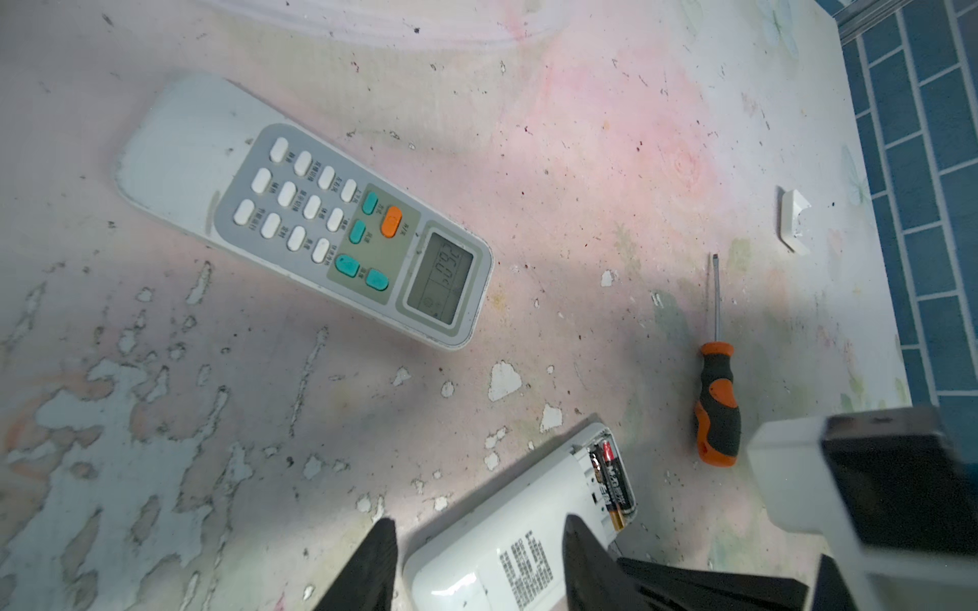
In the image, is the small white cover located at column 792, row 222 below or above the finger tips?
above
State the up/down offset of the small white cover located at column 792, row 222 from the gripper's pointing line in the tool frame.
2.8 cm up
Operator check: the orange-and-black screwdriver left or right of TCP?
right
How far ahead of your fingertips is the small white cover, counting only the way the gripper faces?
roughly 28.4 cm
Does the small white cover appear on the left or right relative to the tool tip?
right
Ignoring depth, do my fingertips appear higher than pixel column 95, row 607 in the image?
yes
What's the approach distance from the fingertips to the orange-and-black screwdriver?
roughly 12.4 cm
